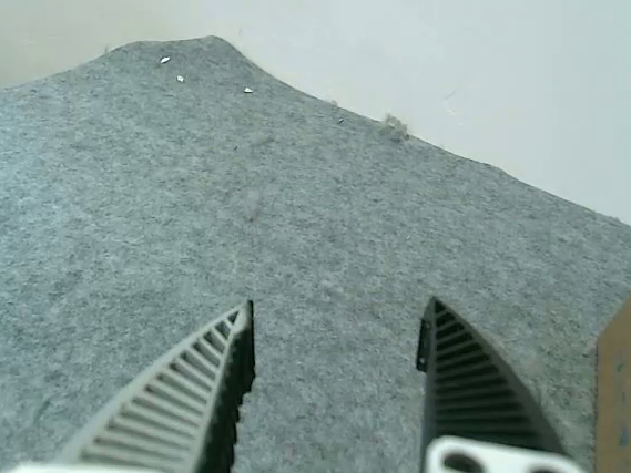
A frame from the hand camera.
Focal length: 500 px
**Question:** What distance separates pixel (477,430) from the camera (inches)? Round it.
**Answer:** 3 in.

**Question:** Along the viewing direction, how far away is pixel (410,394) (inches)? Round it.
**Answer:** 9 in.

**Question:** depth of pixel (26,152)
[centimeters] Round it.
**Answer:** 32 cm.

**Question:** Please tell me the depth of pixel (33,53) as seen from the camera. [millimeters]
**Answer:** 585 mm.

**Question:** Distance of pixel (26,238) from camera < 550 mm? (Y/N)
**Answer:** Y.

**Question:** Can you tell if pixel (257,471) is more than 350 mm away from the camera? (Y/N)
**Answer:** N.

